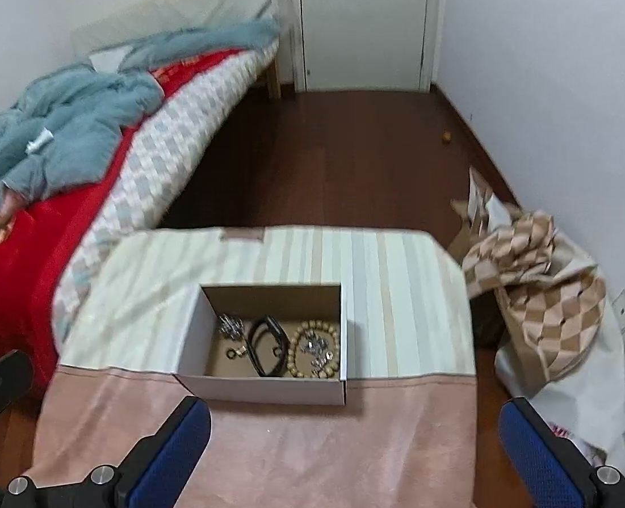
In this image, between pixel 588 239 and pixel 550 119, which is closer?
pixel 588 239

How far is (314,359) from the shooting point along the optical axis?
40.7 cm

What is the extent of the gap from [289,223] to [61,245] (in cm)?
85.4

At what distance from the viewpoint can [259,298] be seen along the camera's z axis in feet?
1.392

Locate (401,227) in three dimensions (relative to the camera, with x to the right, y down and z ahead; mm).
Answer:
(318, -100, 1241)

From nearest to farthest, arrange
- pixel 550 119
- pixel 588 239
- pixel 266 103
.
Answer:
pixel 588 239
pixel 550 119
pixel 266 103

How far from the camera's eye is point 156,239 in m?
0.592

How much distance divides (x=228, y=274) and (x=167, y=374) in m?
0.176

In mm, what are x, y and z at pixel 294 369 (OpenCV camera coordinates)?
(-23, 134, 394)

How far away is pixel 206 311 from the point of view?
16.71 inches

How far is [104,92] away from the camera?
910 millimetres

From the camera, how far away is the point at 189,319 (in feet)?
1.246

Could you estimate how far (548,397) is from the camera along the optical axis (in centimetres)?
59.4

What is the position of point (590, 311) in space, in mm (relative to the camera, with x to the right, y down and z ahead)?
(611, 108, 588)

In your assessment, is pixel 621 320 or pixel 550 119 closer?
pixel 621 320

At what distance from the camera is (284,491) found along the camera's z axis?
0.300 meters

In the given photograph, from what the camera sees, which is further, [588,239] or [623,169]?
[588,239]

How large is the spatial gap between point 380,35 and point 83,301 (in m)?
2.257

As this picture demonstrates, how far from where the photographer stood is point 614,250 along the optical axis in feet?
2.067

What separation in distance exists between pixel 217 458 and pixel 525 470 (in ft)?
1.133

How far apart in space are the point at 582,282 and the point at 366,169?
1048mm

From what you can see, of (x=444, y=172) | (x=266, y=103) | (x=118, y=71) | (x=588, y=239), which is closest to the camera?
(x=588, y=239)

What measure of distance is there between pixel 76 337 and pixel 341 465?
17.36 inches
